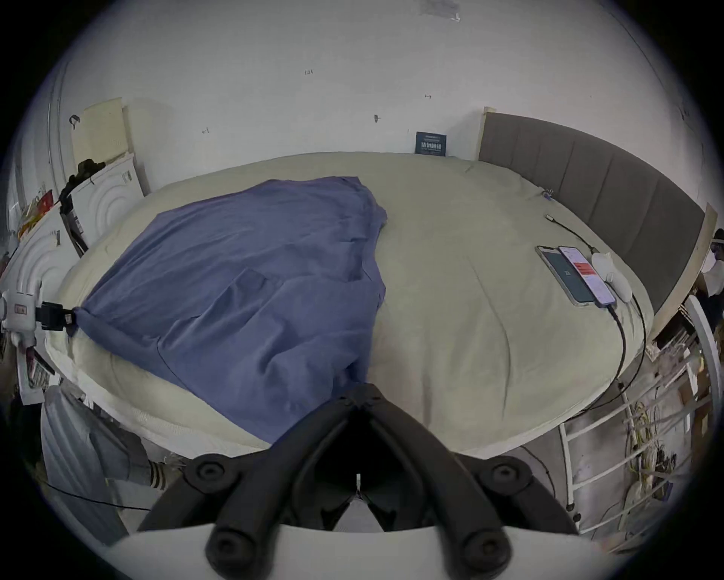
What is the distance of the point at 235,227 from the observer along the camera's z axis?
32.6 centimetres

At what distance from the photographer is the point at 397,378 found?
0.170 meters

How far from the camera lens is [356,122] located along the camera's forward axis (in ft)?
2.912

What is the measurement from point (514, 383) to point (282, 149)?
4.249ft

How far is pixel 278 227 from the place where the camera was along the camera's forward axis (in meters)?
0.318

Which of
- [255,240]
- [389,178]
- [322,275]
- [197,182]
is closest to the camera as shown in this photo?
[322,275]

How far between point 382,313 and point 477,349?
0.340 ft

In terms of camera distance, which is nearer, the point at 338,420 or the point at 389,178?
the point at 338,420

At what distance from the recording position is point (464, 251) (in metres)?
0.294

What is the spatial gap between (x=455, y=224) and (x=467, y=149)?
40.54 inches

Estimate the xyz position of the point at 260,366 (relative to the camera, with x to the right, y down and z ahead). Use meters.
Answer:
(-0.083, 0.062, 0.156)

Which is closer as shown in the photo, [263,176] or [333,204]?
[333,204]

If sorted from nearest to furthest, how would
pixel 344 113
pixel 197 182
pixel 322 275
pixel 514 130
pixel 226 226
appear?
1. pixel 322 275
2. pixel 226 226
3. pixel 514 130
4. pixel 197 182
5. pixel 344 113

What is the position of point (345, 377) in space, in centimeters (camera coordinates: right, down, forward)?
(-1.3, 7.0, 16.4)

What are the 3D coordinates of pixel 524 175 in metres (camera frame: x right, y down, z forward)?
(0.643, -0.458, 0.607)

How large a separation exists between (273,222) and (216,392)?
0.898 feet

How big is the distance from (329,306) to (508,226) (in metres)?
0.391

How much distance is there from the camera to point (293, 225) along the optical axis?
318 millimetres

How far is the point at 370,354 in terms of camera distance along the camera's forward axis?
183 mm

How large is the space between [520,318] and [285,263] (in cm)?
29.5

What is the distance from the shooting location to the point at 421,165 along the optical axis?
655 millimetres

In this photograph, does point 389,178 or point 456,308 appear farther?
point 389,178

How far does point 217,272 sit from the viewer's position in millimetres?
248
